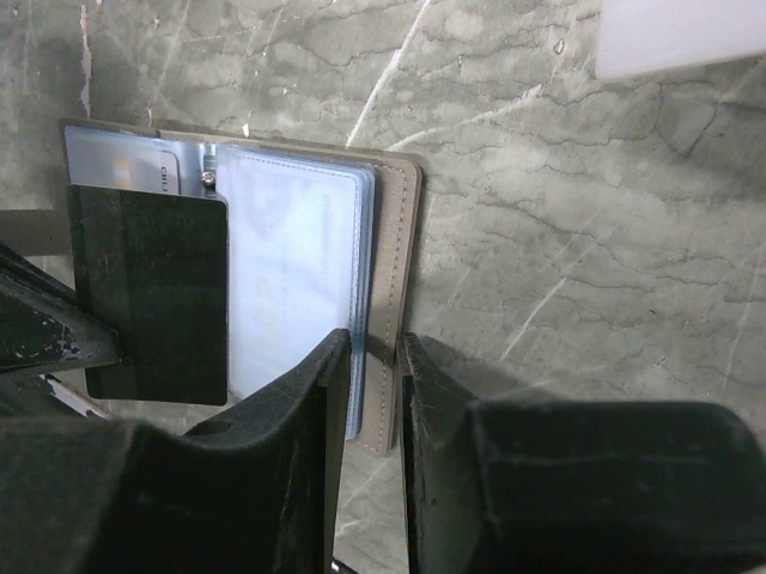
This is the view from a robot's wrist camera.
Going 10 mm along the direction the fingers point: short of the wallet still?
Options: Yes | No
Yes
